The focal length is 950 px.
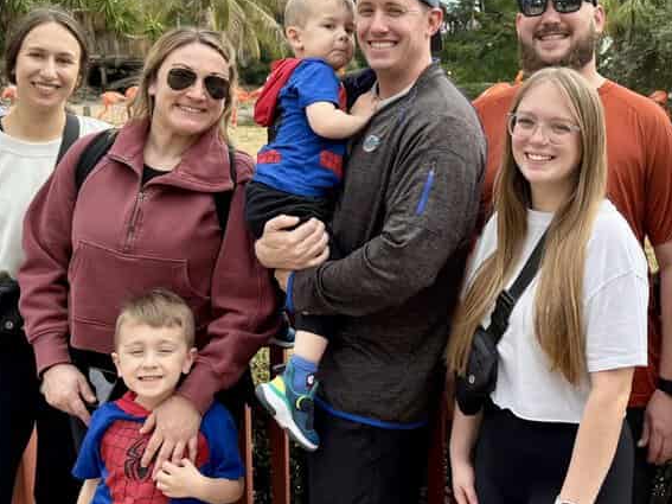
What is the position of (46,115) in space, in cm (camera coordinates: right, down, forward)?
(-85, -41, 297)

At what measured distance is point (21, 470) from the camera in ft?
11.6

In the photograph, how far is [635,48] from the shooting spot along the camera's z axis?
25830mm

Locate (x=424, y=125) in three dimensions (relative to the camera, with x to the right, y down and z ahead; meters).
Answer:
(0.22, -0.31, 2.32)

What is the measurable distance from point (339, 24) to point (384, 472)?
52.4 inches

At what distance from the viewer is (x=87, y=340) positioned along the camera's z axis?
268 centimetres

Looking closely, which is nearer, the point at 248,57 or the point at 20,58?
the point at 20,58

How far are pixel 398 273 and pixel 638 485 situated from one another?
0.86 m

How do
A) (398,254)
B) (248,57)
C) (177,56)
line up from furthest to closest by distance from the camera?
(248,57)
(177,56)
(398,254)

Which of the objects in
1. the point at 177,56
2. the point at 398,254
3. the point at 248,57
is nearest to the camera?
the point at 398,254

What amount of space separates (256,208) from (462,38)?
35.5 meters

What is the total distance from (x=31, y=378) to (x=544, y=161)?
174cm

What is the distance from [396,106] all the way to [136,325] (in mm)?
858

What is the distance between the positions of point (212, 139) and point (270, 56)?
3159 centimetres

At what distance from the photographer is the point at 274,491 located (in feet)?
10.6

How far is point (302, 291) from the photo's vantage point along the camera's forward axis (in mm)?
2383

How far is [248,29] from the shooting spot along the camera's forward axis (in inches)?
1170

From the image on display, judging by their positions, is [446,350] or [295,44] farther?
[295,44]

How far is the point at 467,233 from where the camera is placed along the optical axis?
2.34 m

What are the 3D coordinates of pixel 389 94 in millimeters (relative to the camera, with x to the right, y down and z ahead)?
(141, -418, 2508)

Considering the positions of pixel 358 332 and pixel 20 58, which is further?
pixel 20 58

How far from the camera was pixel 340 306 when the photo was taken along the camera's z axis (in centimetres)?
234

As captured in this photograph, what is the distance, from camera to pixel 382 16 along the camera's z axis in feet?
7.86
